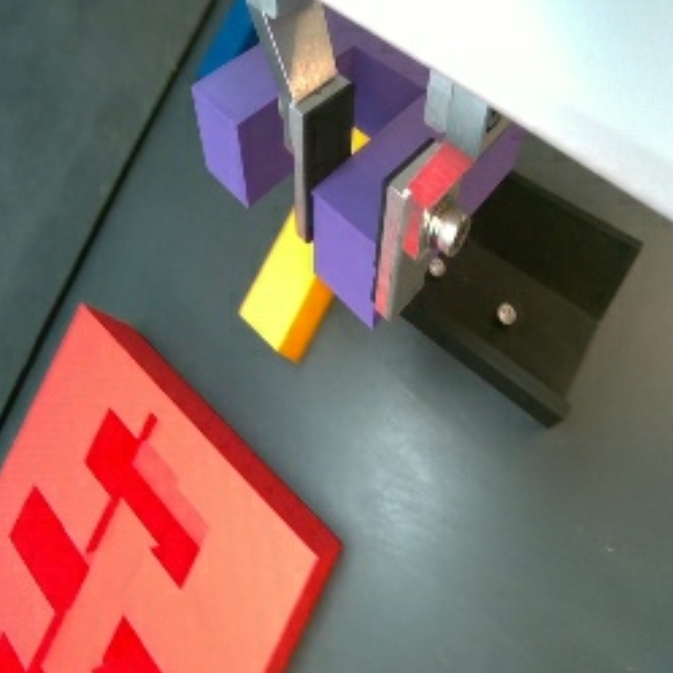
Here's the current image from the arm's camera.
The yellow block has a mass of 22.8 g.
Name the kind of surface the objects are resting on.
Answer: A smooth dark grey surface
The purple block located at (258, 120) — depth, in m?
Answer: about 0.175 metres
If I'm looking through this camera, how far away is the spot located at (547, 287), in m?
Answer: about 0.266 metres
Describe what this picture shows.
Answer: A robot gripper holds a purple block above a dark grey surface, with a yellow block, a slotted red board and a black bracket-like part nearby.
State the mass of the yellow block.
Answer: 22.8 g
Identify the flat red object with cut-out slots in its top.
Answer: It is a thick red board with recessed slots, like the base of an assembly puzzle.
